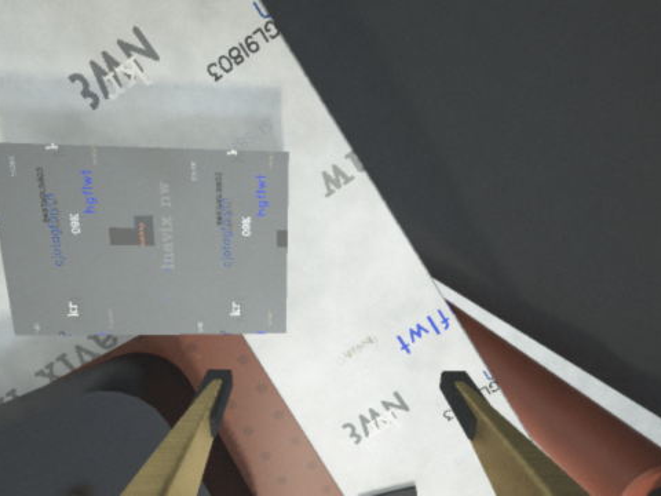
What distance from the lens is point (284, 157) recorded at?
0.200 meters

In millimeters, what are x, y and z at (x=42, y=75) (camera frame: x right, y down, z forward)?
(-197, -118, 196)

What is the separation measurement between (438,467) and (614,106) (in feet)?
1.061

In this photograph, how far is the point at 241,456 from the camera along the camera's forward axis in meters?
0.274

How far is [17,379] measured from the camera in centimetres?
23.2

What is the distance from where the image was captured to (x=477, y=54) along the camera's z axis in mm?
283

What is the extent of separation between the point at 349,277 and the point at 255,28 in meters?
0.194

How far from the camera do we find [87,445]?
0.247 metres

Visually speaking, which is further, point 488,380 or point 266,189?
point 488,380

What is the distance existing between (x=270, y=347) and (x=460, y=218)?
38.3cm

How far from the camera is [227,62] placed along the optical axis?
21.3 cm

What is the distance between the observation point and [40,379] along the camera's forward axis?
235 millimetres

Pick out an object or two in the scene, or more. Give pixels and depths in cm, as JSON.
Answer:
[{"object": "book", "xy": [141, 239], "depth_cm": 19.6}]

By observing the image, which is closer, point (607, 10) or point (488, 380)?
point (607, 10)

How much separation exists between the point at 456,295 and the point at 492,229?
59.5cm

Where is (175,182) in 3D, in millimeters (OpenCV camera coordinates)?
(-100, -42, 192)

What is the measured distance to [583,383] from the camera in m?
1.135
